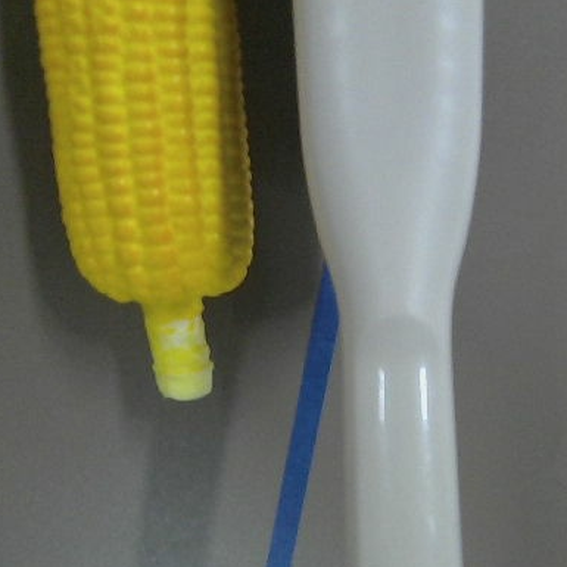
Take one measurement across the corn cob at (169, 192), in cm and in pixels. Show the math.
Physical span ≈ 4.7 cm
Opposite edges: (62, 202), (250, 186)
Span in the image = √((250 − 62)² + (202 − 186)²) = 189 px
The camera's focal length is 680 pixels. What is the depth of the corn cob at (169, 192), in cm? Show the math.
Distance = focal length × physical span ÷ span in the image = 680 × 4.7 ÷ 189 = 16.9 cm
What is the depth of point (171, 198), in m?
0.167
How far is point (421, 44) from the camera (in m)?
0.127
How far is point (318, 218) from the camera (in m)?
0.134
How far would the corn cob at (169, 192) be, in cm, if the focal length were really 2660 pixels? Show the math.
Distance = focal length × physical span ÷ span in the image = 2660 × 4.7 ÷ 189 = 66.1 cm
